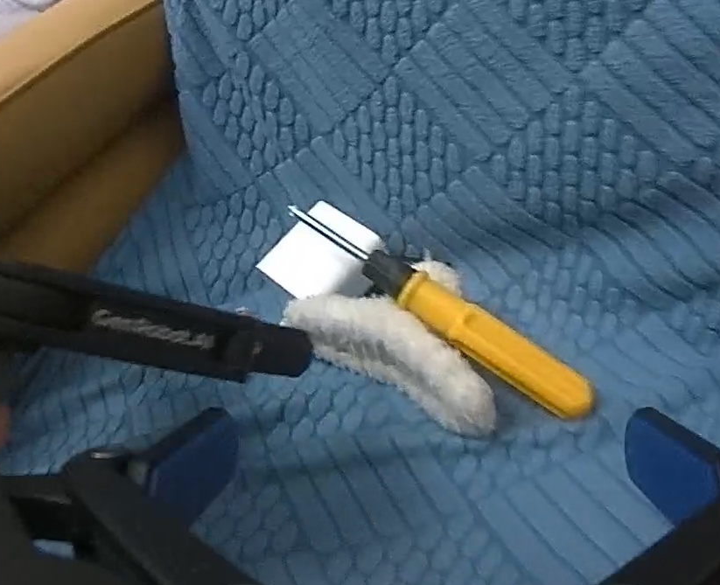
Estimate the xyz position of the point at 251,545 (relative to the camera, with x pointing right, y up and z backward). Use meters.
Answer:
(-0.046, -0.102, -0.245)

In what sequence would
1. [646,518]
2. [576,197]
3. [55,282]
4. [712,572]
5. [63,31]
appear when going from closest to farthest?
[712,572]
[55,282]
[646,518]
[576,197]
[63,31]

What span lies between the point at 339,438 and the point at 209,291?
0.131 m

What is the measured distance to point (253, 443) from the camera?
0.282 m

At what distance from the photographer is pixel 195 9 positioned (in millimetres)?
331

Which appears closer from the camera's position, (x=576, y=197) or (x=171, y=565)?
(x=171, y=565)

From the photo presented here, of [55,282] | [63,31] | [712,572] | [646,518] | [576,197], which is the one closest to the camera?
[712,572]

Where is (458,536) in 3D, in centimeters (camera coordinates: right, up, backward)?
(3.6, -9.4, -23.3)

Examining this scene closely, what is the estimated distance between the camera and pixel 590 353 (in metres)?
0.283

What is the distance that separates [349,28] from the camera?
0.290m

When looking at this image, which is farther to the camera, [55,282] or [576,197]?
[576,197]

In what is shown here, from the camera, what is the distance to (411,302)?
27.8cm

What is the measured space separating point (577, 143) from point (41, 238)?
28.0cm

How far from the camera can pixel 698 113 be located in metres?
0.225

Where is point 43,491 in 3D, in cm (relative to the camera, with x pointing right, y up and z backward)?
(-4.5, -2.8, -8.1)

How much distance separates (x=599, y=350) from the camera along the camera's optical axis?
0.926ft

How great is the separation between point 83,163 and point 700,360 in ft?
1.108

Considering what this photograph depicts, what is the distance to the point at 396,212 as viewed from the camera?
334mm

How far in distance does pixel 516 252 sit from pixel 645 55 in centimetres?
11.5

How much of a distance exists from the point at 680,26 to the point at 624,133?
0.174ft

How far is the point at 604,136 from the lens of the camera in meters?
0.252

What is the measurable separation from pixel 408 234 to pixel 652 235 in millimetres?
126
